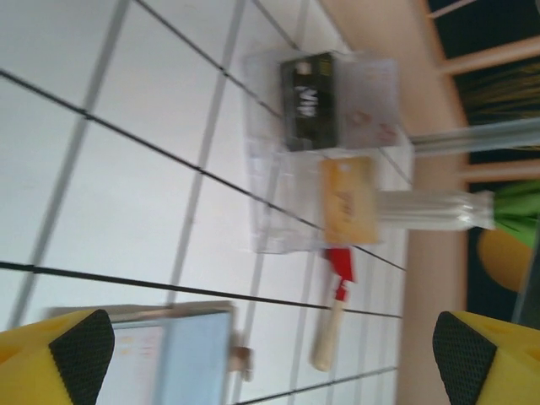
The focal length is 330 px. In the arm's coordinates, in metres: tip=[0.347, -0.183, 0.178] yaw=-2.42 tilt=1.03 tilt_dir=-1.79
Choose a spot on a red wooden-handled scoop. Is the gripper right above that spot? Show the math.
Red wooden-handled scoop: pixel (340, 259)
Where the gripper would land: (42, 274)
Gap right in the image ≈ 0.330 m
Gap up in the image ≈ -0.014 m, ignoring height (the point only appears above the landing spot because of the viewpoint)
Image right, in the arm's axes = (cos(yaw), sin(yaw)) = (cos(-2.42), sin(-2.42)) = (-0.751, -0.661)
Image up, in the arm's axes = (-sin(yaw), cos(yaw)) = (0.661, -0.751)
Move = gap right × image right + gap up × image up = 0.330 × (-0.751, -0.661) + (-0.014) × (0.661, -0.751) = (-0.257, -0.208) m
Goal = tip + move = (0.347, -0.183) + (-0.257, -0.208) = (0.090, -0.391) m
Distance to move = √((-0.257)² + (-0.208)²) = 0.331 m
Lined up (within 0.02 m)? 0.331 ≥ 0.02, so no
